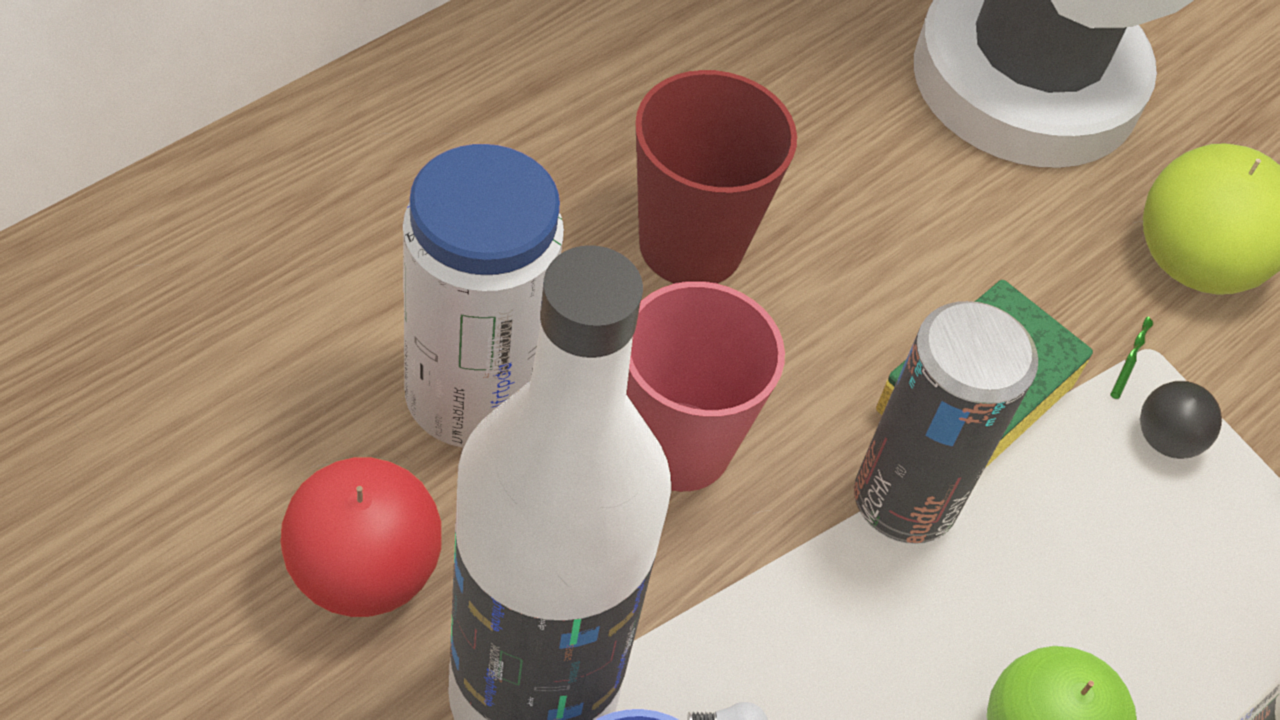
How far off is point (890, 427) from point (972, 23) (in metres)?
0.324

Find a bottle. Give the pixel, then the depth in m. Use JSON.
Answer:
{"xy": [558, 513], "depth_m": 0.558}

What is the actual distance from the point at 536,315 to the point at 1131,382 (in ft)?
1.115

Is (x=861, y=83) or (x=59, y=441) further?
(x=861, y=83)

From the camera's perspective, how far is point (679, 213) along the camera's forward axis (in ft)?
2.706

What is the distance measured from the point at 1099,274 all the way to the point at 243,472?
472mm

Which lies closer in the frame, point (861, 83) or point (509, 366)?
point (509, 366)

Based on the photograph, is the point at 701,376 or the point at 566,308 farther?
the point at 701,376

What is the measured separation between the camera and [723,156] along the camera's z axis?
2.894 feet

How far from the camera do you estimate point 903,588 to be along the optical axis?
79.5 centimetres

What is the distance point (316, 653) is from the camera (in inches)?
29.28

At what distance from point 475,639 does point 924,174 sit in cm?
43.6

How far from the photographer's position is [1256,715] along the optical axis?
68.0 centimetres

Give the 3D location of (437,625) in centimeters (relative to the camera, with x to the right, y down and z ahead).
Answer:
(-9.2, 12.1, 75.8)

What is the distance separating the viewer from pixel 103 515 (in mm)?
770

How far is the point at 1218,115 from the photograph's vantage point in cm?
100.2

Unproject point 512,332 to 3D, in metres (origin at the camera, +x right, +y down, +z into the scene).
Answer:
(-0.056, -0.012, 0.733)

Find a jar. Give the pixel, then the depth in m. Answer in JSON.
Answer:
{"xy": [474, 283], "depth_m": 0.701}

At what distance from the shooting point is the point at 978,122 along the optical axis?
3.104 feet
